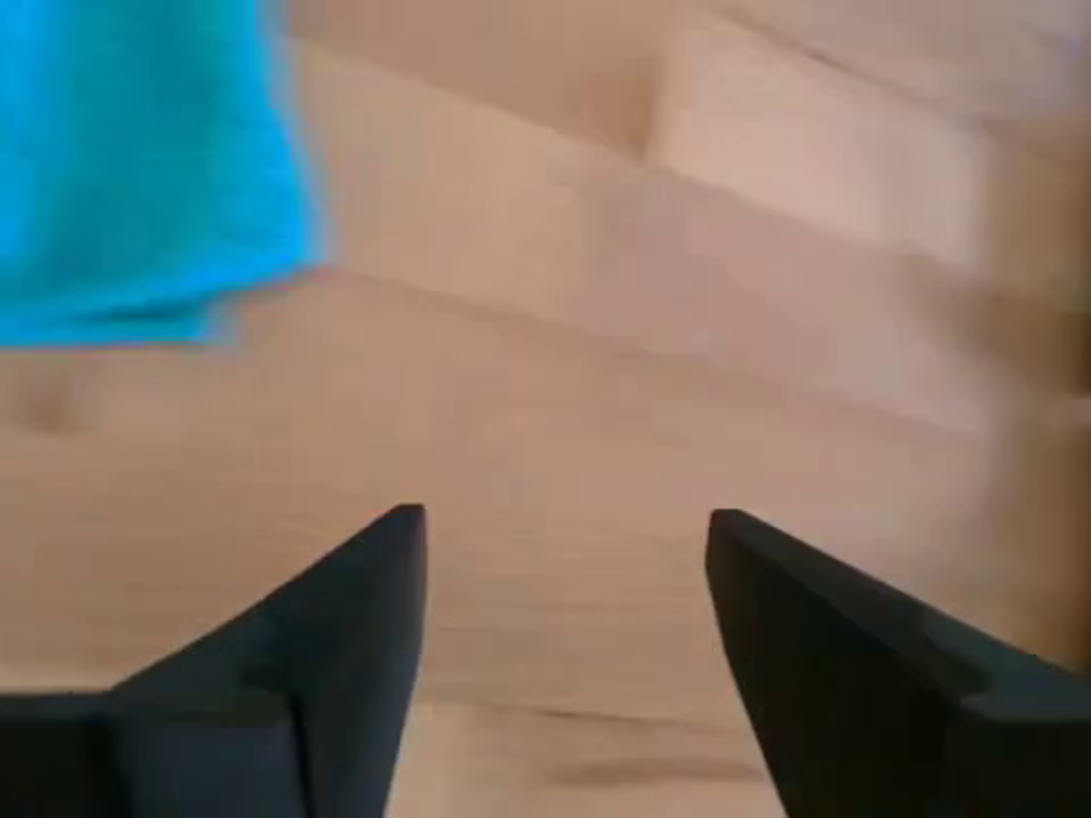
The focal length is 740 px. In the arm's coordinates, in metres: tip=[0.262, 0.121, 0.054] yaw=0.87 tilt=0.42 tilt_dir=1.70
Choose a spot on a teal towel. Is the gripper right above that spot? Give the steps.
Teal towel: at (42, 169)
Where the gripper would land: (465, 472)
Offset right in the picture: about -0.087 m
Offset up in the picture: about 0.064 m
Picture right, in the arm's axes = (cos(yaw), sin(yaw)) = (cos(0.87), sin(0.87)) = (0.645, 0.764)
Picture up, in the arm's axes = (-sin(yaw), cos(yaw)) = (-0.764, 0.645)
Move = offset right * picture right + offset up * picture up = -0.087 * (0.645, 0.764) + 0.064 * (-0.764, 0.645) = (-0.105, -0.025) m
Target = tip + move = (0.262, 0.121) + (-0.105, -0.025) = (0.157, 0.096) m
Length of the move = sqrt((-0.105)^2 + (-0.025)^2) = 0.108 m
Lined up (within 0.02 m)? 0.108 >= 0.02, so no
